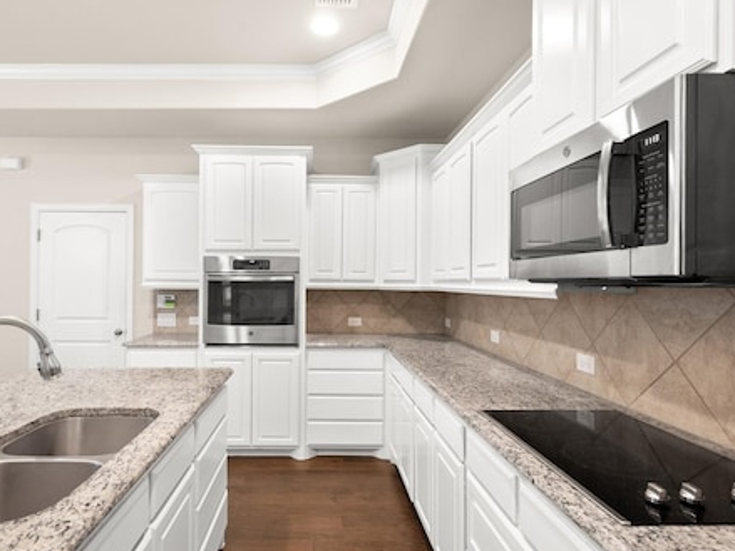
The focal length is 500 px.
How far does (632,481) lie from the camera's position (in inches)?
49.3

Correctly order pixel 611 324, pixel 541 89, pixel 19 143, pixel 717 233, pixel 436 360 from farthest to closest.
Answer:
pixel 19 143
pixel 436 360
pixel 611 324
pixel 541 89
pixel 717 233

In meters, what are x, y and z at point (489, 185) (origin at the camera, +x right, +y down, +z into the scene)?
(0.60, -0.45, 2.61)

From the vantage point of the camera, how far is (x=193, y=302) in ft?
13.9

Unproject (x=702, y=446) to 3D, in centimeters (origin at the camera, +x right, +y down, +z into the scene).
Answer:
(94, 49, 152)

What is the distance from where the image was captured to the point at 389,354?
3.67m

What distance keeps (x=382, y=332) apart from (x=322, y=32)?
241 cm

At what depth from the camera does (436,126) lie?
4.24 metres

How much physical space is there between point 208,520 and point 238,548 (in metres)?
0.52

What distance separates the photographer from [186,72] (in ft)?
11.9

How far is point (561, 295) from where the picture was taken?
2.48 meters

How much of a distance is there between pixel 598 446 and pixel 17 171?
193 inches

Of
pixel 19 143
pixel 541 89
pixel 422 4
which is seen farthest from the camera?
pixel 19 143

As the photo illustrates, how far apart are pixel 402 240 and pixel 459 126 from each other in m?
1.08

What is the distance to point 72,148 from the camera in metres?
4.29

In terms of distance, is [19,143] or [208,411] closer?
[208,411]

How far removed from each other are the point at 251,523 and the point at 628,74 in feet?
8.63

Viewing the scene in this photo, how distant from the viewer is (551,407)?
76.4 inches

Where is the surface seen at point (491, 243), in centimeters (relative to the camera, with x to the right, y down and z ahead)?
(60, -16, 257)

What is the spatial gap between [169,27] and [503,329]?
2805 millimetres

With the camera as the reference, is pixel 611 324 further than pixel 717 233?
Yes

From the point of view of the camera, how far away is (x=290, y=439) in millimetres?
3690

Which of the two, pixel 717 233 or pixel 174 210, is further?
pixel 174 210
